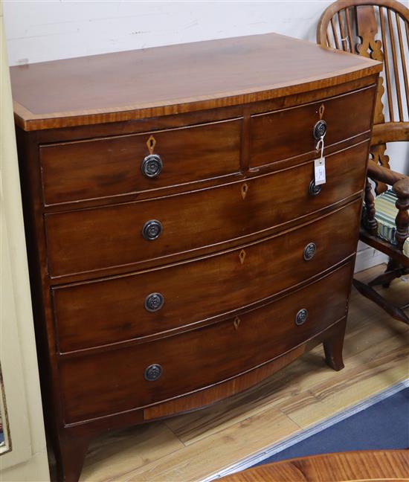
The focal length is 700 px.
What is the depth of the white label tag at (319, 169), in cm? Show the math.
Opposite edges: (319, 157), (320, 185)
Real size ≈ 8.2 cm
Size in pixels = √((320 − 319)² + (185 − 157)²) = 28 px
Distance from the camera = focal length × real size ÷ size in pixels = 700 × 8.2 ÷ 28 = 205.0 cm
